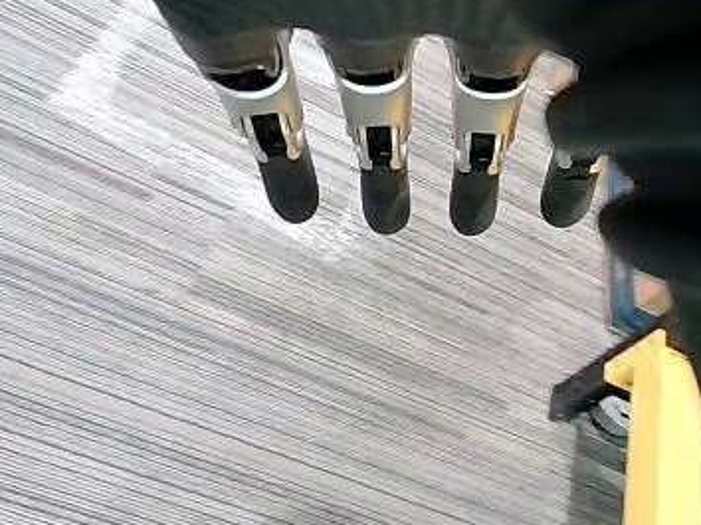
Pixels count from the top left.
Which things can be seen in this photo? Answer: Robotic fingers, a grey streaked surface, a yellow object with a black part beside it, and a partly hidden blue object are in view.
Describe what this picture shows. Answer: A robotic hand with silver and black fingers hangs over a grey streaked surface, with a yellow object at the lower right.
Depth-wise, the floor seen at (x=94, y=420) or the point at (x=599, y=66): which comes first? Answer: the point at (x=599, y=66)
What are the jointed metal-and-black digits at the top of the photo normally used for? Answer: They are normally used for gripping and handling objects.
